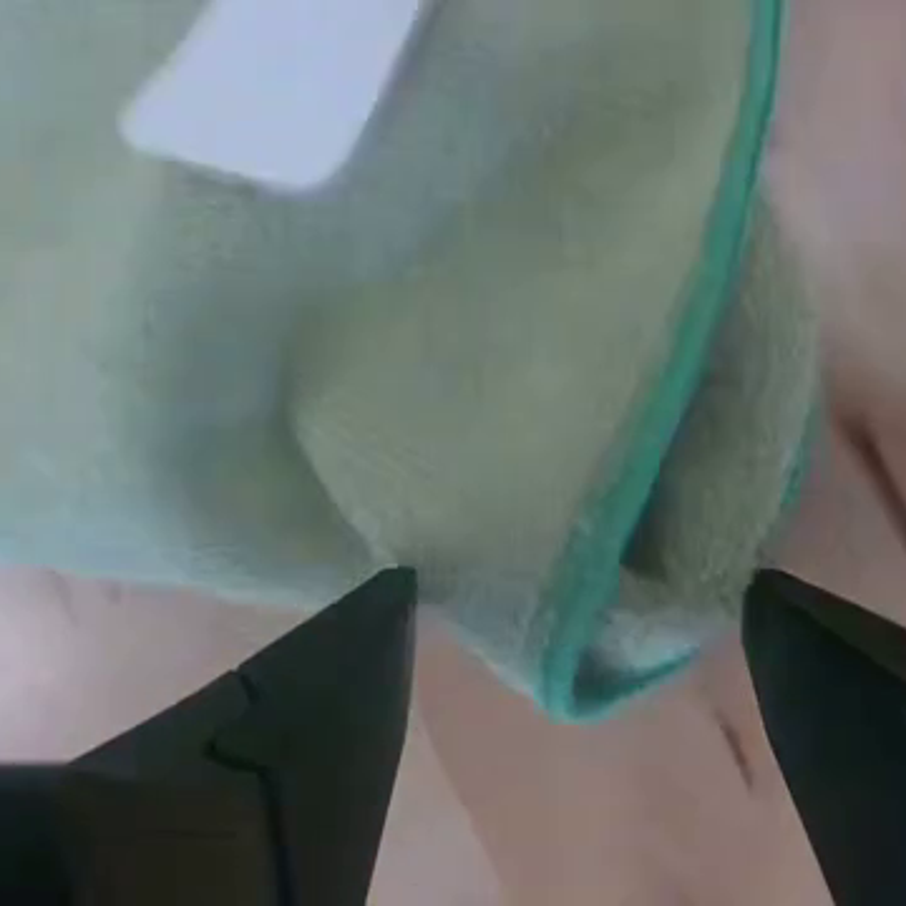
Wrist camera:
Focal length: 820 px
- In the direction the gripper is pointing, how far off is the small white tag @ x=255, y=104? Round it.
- It's 5 cm.
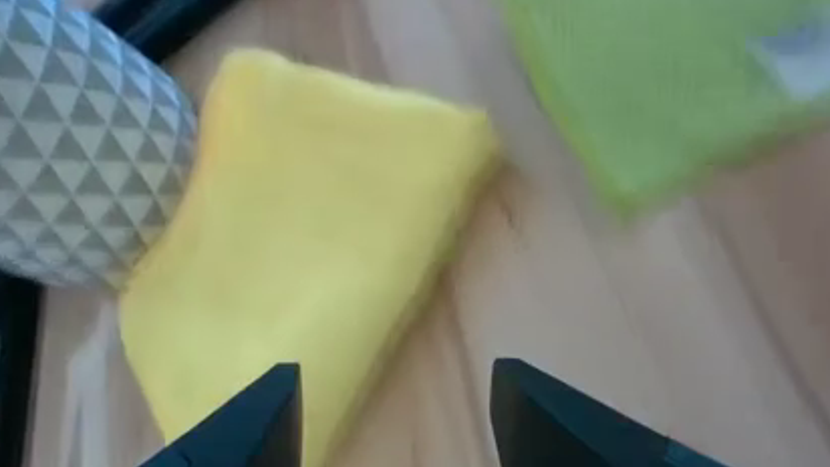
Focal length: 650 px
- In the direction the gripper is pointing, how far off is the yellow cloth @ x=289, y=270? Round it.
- It's 13 cm.
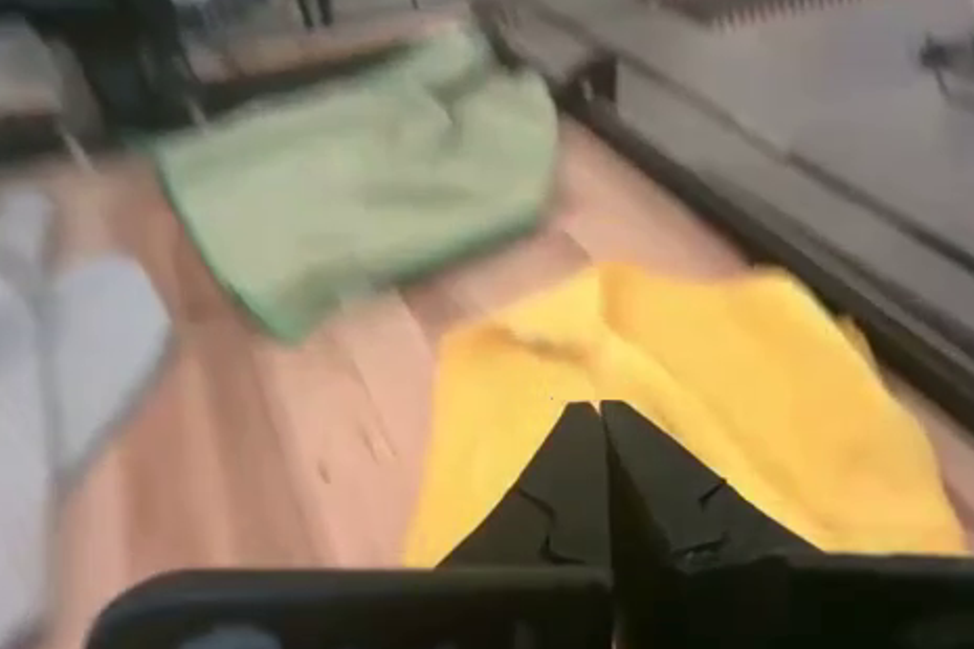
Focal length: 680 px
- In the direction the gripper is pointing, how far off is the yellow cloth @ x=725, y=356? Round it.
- It's 27 cm.
